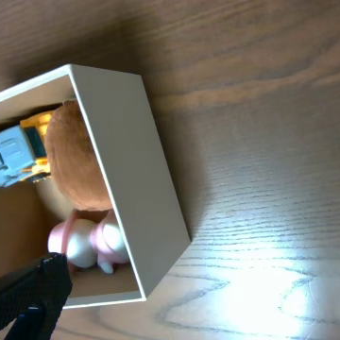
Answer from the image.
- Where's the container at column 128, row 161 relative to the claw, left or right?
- That's left.
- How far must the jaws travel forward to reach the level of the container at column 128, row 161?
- Estimated 17.1 centimeters.
